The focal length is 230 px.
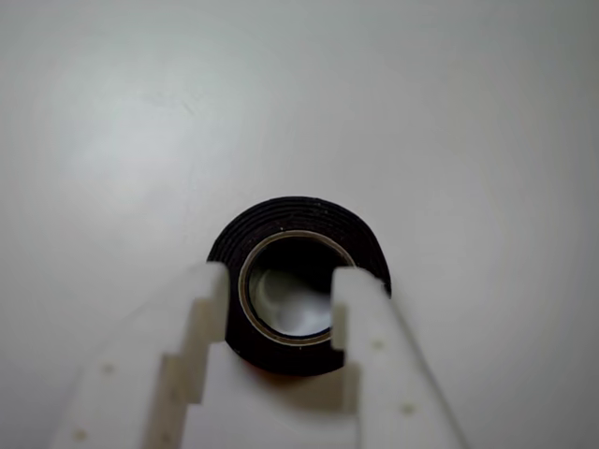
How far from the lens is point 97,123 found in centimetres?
15.3

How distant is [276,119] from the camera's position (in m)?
0.16

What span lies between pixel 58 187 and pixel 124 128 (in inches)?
2.13

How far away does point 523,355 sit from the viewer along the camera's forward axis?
126mm

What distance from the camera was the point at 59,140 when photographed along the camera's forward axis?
150mm

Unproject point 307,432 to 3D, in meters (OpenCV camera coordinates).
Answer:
(0.007, 0.103, 0.114)

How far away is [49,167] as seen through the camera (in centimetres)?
14.6

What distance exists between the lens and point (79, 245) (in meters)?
0.14

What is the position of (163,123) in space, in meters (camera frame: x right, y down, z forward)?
(-0.087, -0.068, 0.154)

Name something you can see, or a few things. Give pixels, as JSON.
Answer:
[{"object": "roll", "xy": [280, 220]}]

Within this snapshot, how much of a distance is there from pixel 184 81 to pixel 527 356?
272 mm

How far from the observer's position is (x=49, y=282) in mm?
130

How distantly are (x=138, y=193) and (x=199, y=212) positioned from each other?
0.04 m

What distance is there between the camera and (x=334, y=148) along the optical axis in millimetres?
152

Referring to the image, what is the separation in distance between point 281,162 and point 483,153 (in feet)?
0.44

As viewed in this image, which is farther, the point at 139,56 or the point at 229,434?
the point at 139,56

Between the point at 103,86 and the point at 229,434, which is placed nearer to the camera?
the point at 229,434
